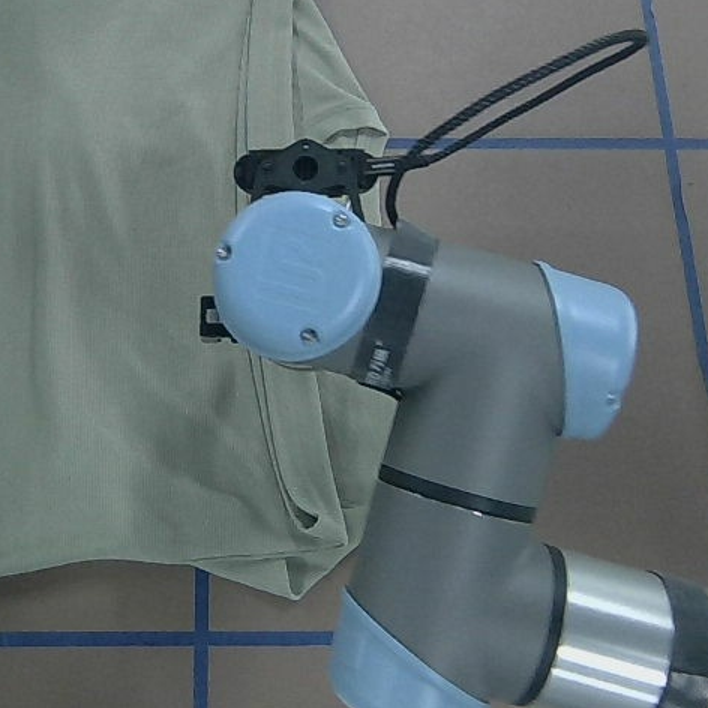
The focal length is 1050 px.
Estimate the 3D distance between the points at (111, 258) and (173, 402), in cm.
13.0
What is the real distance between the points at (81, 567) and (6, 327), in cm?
19.5
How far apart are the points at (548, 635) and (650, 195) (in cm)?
53.0
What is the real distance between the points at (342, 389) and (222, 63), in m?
0.304
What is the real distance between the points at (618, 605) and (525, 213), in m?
0.466
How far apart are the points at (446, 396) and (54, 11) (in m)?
0.587
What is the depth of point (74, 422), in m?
0.784
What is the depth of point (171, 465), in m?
0.793
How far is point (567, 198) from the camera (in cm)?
88.9
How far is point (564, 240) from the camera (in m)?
0.868
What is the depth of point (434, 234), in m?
0.869
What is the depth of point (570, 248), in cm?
86.6
